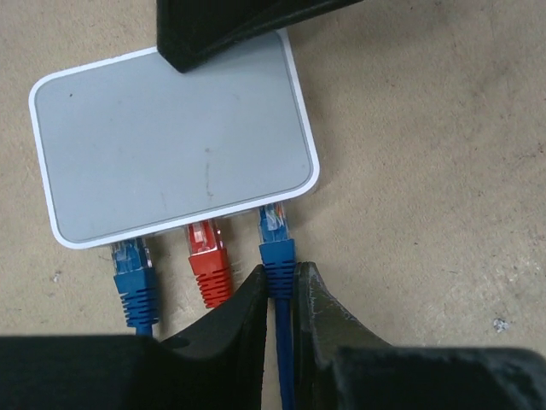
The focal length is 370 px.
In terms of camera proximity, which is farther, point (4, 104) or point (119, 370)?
point (4, 104)

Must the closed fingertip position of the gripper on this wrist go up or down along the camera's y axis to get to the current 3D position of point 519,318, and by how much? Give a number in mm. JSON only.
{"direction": "down", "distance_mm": 21}

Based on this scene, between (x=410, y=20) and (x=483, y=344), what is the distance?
14.0cm

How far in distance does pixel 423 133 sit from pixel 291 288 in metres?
0.085

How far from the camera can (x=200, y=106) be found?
0.137 meters

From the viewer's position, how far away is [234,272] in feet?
0.512

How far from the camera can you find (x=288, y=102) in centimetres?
13.5

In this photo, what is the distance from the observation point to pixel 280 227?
14.0 cm

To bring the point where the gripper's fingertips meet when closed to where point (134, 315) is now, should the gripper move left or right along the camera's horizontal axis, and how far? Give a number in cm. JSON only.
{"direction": "left", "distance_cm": 5.9}

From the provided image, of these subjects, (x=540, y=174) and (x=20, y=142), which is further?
(x=20, y=142)

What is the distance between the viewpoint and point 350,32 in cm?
15.7

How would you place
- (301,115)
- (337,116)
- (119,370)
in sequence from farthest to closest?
(337,116)
(301,115)
(119,370)

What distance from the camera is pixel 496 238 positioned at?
0.468 ft

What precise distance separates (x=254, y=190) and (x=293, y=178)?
15 mm

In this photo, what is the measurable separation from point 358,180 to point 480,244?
5.7cm

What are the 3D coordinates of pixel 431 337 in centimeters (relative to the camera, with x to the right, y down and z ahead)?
(6.5, 5.4, 14.4)

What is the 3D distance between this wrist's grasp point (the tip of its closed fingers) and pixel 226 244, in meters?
0.028

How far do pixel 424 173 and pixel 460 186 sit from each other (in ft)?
0.052

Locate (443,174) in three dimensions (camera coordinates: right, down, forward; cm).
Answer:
(7.1, -1.3, 14.8)

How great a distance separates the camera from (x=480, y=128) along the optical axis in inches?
5.78

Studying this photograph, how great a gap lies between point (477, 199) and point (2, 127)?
8.29 inches

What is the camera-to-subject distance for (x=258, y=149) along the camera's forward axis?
0.441ft

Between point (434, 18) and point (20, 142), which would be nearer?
point (434, 18)

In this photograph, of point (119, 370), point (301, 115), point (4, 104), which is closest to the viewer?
point (119, 370)

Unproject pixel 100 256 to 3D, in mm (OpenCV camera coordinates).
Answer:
(-74, 22, 165)

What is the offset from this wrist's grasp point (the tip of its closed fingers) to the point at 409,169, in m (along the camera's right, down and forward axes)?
(0.052, -0.040, 0.002)

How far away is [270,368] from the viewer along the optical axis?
151 millimetres
